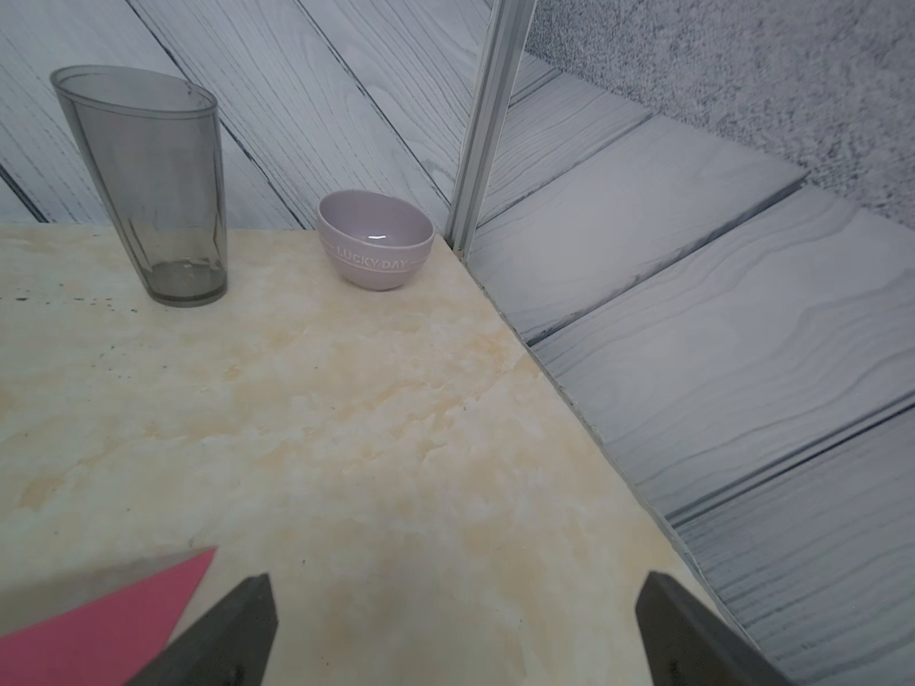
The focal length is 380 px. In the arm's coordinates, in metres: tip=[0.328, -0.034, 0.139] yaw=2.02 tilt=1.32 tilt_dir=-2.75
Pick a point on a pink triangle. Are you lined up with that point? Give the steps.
Pink triangle: at (92, 646)
Going straight down, the gripper lands: below the picture
Gap right in the picture ≈ -0.132 m
Gap up in the picture ≈ 0.007 m
Picture right, in the arm's axes = (cos(yaw), sin(yaw)) = (cos(2.02), sin(2.02)) = (-0.434, 0.901)
Picture up, in the arm's axes = (-sin(yaw), cos(yaw)) = (-0.901, -0.434)
Move = gap right · picture right + gap up · picture up = -0.132 · (-0.434, 0.901) + 0.007 · (-0.901, -0.434) = (0.051, -0.122) m
Target = tip + move = (0.328, -0.034) + (0.051, -0.122) = (0.379, -0.156) m
Length of the move = √(0.051² + (-0.122)²) = 0.132 m
Lined up (within 0.02 m)? 0.132 ≥ 0.02, so no
